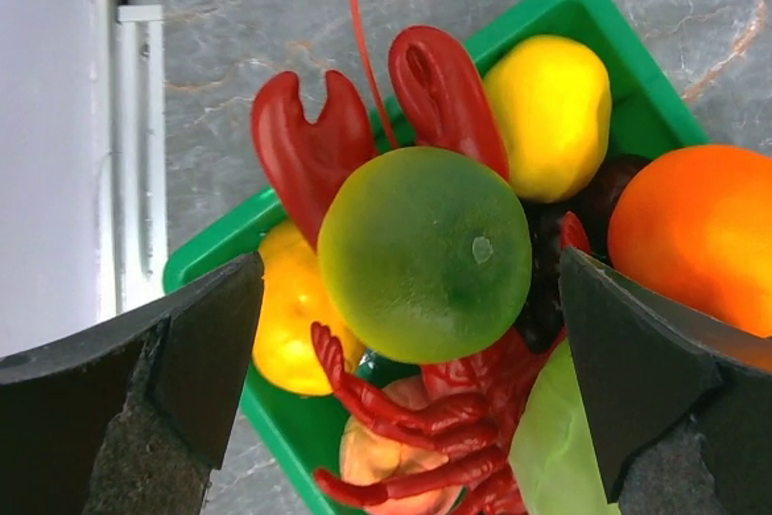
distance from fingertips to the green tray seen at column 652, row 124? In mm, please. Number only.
152

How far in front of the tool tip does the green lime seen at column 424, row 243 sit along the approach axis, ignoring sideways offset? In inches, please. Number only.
0.3

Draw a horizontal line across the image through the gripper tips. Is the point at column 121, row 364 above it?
no

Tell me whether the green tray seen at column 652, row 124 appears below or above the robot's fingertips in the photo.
above

